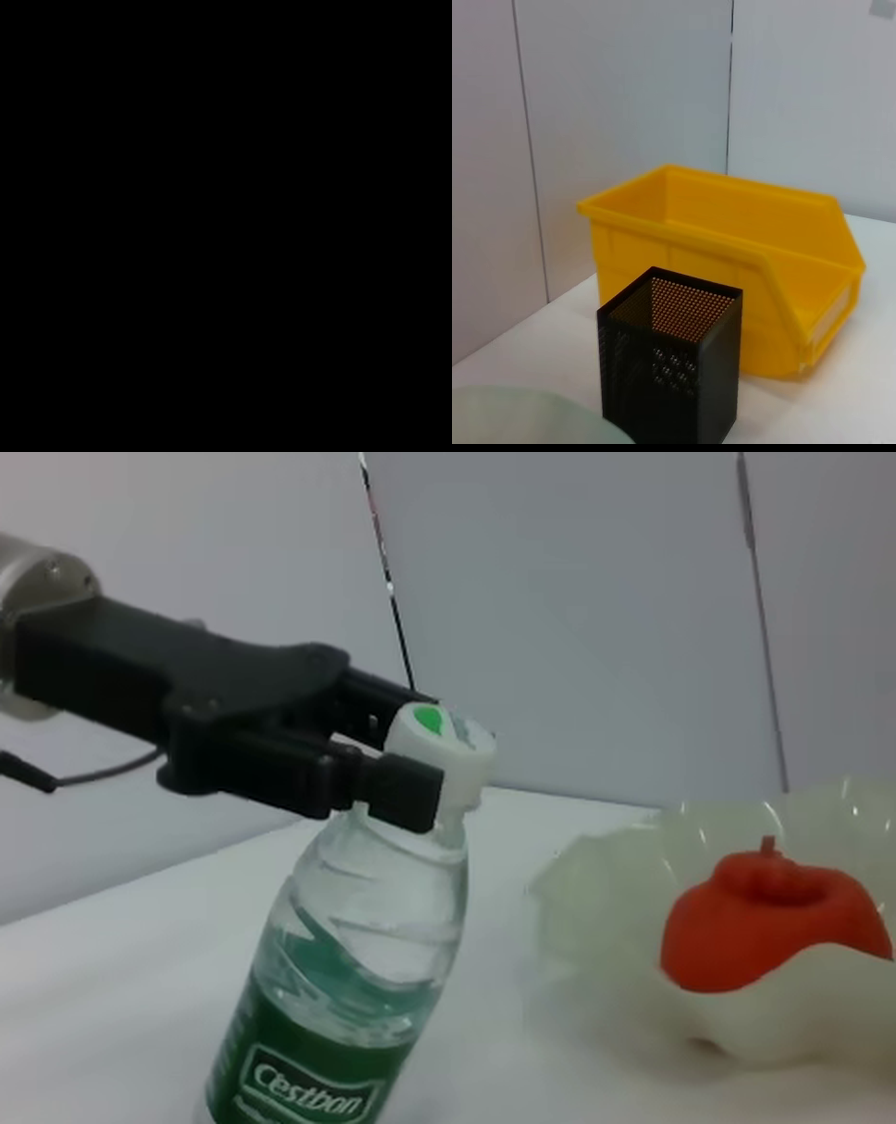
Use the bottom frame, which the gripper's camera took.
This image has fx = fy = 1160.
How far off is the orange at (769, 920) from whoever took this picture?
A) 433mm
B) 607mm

A

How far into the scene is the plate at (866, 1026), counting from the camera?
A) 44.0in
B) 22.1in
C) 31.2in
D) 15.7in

D

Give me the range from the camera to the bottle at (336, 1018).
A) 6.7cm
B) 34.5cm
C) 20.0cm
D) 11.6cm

B

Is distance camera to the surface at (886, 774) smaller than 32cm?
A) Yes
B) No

B

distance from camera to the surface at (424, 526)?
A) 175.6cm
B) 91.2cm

B

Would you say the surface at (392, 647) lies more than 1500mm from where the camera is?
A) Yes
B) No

B

